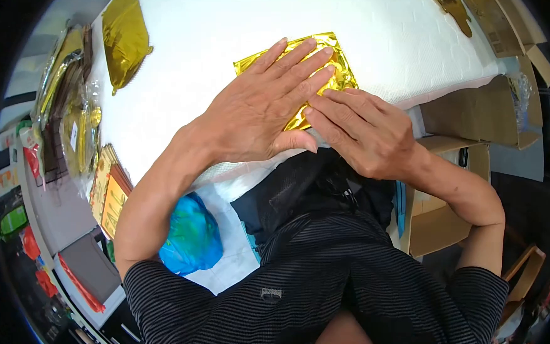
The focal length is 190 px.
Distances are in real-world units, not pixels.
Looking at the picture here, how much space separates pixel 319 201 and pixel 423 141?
2.406ft

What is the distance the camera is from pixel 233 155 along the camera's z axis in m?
0.207

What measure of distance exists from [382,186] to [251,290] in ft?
1.239

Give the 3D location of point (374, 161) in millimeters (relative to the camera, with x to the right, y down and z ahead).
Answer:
(95, -11, 168)

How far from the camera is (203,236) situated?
88.6 cm

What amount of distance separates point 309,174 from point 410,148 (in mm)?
247

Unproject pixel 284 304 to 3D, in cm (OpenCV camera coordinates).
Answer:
(0.9, 16.5, 19.9)

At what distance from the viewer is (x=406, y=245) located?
1.762 feet

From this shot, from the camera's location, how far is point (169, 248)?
0.883 meters

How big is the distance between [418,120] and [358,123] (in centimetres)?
85.5

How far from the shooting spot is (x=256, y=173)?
1.459 ft

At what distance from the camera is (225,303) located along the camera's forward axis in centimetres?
19.4

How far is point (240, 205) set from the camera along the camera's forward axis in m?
0.470

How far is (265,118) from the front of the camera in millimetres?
198

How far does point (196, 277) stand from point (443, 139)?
1.700m

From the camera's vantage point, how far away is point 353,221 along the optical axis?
33.4 centimetres

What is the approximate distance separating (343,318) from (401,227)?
537 millimetres

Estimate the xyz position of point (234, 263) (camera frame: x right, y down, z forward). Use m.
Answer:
(-0.248, 0.543, 1.041)
